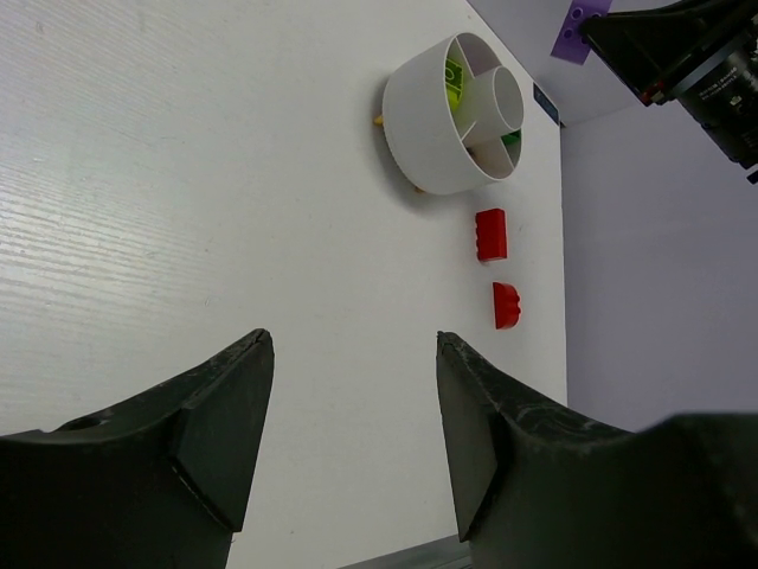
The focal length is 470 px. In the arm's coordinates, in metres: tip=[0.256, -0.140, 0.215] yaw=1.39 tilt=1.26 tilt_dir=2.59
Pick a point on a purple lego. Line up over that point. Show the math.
Purple lego: pixel (570, 48)
Going straight down, the gripper lands at: (114, 360)
Offset right in the picture ≈ 0.280 m
Offset up in the picture ≈ 0.284 m
Picture right, in the arm's axes = (cos(yaw), sin(yaw)) = (cos(1.39), sin(1.39)) = (0.180, 0.984)
Picture up, in the arm's axes = (-sin(yaw), cos(yaw)) = (-0.984, 0.180)
Move = offset right * picture right + offset up * picture up = 0.280 * (0.180, 0.984) + 0.284 * (-0.984, 0.180) = (-0.229, 0.327) m
New position = tip + move = (0.256, -0.140) + (-0.229, 0.327) = (0.027, 0.187) m
Distance to move = sqrt((-0.229)^2 + 0.327^2) = 0.399 m
Lined up to begin with (within 0.02 m)? 0.399 >= 0.02, so no
